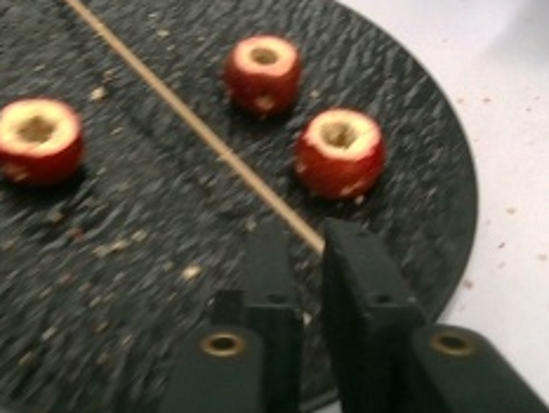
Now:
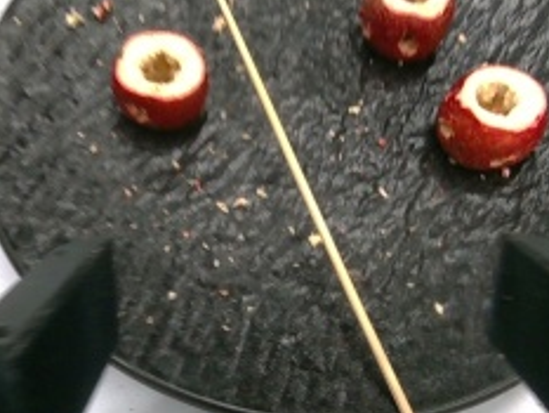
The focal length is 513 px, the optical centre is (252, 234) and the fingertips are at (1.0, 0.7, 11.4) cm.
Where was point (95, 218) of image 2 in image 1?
out of view
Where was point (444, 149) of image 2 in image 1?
[303, 184]
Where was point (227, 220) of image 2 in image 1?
[104, 263]
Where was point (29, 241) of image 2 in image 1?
out of view
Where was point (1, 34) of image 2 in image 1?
out of view
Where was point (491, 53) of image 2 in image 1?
[339, 103]
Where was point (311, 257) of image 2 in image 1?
[186, 288]
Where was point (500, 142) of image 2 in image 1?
[344, 171]
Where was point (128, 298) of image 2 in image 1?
[2, 341]
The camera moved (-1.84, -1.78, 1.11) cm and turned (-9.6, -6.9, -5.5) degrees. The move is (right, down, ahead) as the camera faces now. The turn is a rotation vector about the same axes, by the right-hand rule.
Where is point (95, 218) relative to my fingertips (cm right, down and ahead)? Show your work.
In image 1: out of view, so can't triangulate
Depth by eye ~ 14.5 cm
Right of the camera = (x - centre x) * depth / focal length = (95 - 252) * 14.5 / 513 = -4.4 cm
Down from the camera = (y - centre y) * depth / focal length = (218 - 234) * 14.5 / 513 = -0.5 cm
From the fingertips = (right, down, depth) - fingertips = (-4.4, -0.5, 14.5) - (1.0, 0.7, 11.4) = (-5.4, -1.2, 3.1) cm
Would closing now pinch that exact spot? no
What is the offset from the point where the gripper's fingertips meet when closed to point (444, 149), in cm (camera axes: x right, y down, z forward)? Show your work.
In image 1: (303, 184)
Lens distortion: small
Corrected for the turn = (303, 184) rotated by (9.6, 6.9, 5.5) degrees = (378, 102)
Shift in x = 378 - 444 = -66 px
Pixels from centre = 378 - 252 = 126 px
Depth = (focal length * move right - pixels from centre * move ahead) / shift = (513 * (-1.84) - 126 * 1.11) / (-66) = (-943.92 - 139.86) / (-66) = -1083.78 / (-66) = 16.4 cm
Right of the camera = (x - centre x) * depth / focal length = (444 - 252) * 16.4 / 513 = 6.1 cm
Down from the camera = (y - centre y) * depth / focal length = (149 - 234) * 16.4 / 513 = -2.7 cm
From the fingertips = (right, down, depth) - fingertips = (6.1, -2.7, 16.4) - (1.0, 0.7, 11.4) = (5.1, -3.4, 5.0) cm
Would closing now pinch that exact spot? no
